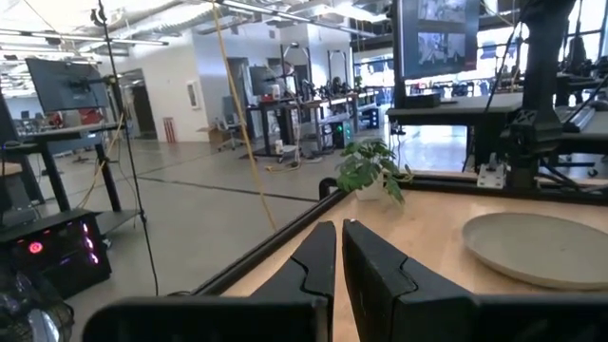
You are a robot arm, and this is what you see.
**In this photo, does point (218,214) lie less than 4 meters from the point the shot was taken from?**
Yep

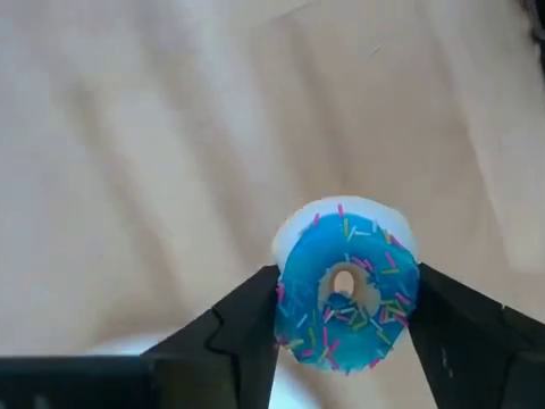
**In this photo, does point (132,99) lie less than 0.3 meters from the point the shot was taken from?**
Yep

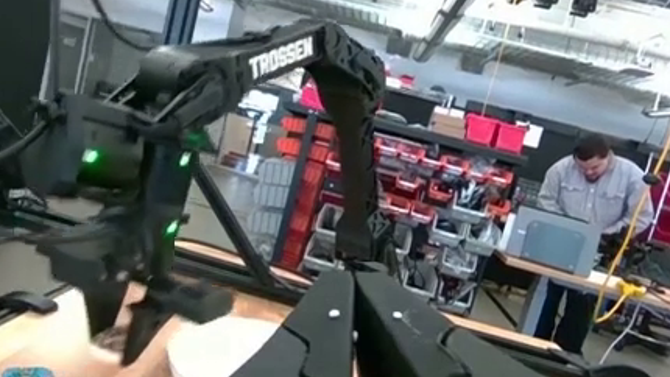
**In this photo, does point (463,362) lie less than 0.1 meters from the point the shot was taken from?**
Yep

